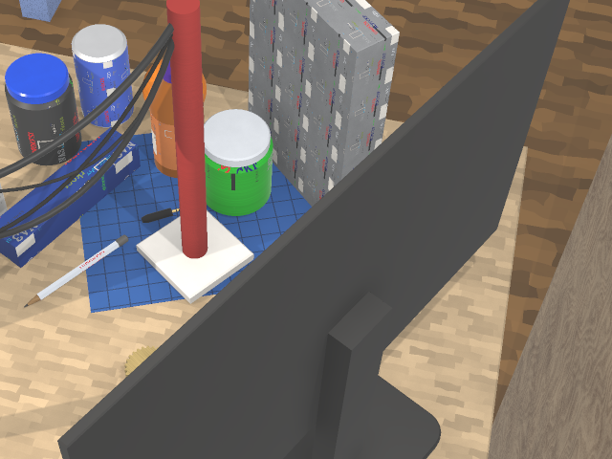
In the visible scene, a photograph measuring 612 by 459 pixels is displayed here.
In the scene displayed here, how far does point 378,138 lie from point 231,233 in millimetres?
210

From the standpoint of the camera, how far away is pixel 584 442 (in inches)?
45.17

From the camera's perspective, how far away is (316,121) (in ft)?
3.99

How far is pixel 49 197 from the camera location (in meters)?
1.01

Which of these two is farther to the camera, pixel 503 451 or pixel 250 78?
pixel 503 451

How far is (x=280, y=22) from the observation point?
3.871 ft

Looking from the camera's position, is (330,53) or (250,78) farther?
(250,78)

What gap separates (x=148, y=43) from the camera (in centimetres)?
265.9

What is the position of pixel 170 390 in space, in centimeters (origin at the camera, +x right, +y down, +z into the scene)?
(-8.7, 10.3, 70.0)

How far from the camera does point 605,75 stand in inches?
105.38

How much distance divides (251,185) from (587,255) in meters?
0.43

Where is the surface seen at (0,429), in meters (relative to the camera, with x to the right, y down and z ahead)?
(-0.317, 0.208, 1.132)

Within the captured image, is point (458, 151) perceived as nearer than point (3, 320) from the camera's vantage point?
Yes

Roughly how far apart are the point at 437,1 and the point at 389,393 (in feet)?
5.98

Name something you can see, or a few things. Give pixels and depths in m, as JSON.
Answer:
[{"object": "plug", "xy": [159, 215], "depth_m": 1.299}, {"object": "box", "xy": [320, 85], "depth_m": 1.168}]

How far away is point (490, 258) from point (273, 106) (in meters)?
0.31

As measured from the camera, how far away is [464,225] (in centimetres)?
106.0

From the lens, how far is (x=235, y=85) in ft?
8.49
